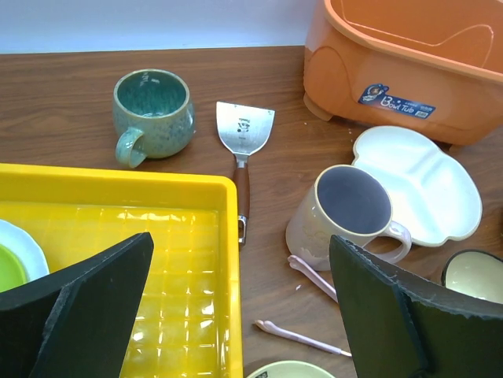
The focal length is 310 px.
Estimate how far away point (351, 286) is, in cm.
11.6
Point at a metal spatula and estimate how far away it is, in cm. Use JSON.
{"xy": [245, 126], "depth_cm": 47.1}
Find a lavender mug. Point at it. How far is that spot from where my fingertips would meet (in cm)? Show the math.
Where the fingertips would meet: pixel (239, 242), depth ≈ 14.8 cm
Lavender mug: pixel (346, 204), depth ≈ 37.3 cm
Forward = object depth − fingertip depth = 37.3 − 14.8 = 22.5 cm
Right of the fingertips ≈ 11.8 cm
Down from the fingertips ≈ -0.9 cm
Total distance = √(forward² + right² + down²) = √(22.5² + 11.8² + (-0.9)²) = 25.4 cm
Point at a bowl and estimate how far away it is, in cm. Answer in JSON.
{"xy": [287, 366], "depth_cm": 30.5}
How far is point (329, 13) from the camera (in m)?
0.41
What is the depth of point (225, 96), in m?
0.53
